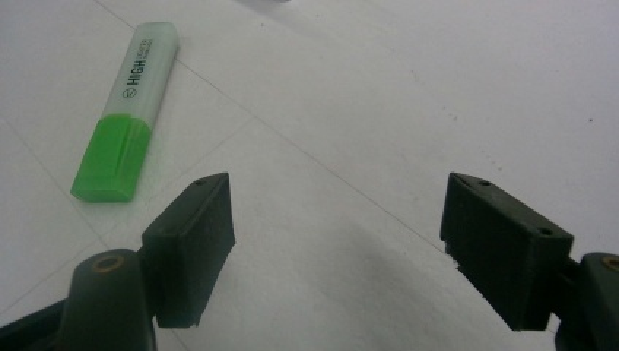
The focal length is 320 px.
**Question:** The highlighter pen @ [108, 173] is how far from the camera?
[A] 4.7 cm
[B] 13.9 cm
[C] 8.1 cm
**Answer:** B

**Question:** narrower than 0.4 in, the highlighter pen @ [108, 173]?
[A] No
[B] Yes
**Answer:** A

